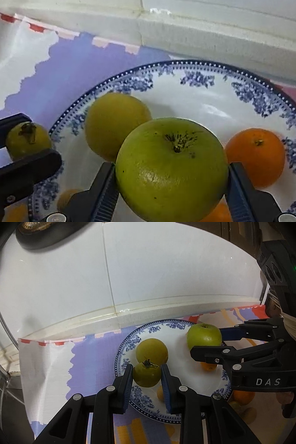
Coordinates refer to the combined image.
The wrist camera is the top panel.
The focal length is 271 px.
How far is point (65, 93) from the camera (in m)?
0.255
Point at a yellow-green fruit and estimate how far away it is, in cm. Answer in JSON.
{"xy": [114, 125], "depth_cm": 17.1}
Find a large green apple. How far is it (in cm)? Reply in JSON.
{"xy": [172, 171], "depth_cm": 9.8}
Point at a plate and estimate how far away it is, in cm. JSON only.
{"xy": [212, 79], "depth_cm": 23.3}
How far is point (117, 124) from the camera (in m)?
0.171
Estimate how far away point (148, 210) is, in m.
0.099
